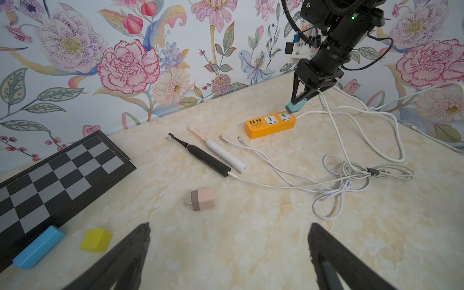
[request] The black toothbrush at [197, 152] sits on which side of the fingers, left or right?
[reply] Should be left.
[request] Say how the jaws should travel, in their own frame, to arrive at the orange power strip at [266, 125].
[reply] It's 11.0 centimeters right, 9.0 centimeters down and 39.0 centimeters forward.
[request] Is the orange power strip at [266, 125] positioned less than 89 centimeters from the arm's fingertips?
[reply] yes
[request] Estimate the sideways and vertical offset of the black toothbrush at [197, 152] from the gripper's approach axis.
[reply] Aligning the claw with the black toothbrush at [197, 152] in the gripper's frame takes 8.5 centimeters left and 12.8 centimeters down.
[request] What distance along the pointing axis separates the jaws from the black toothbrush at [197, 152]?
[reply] About 30.4 centimeters along the axis.
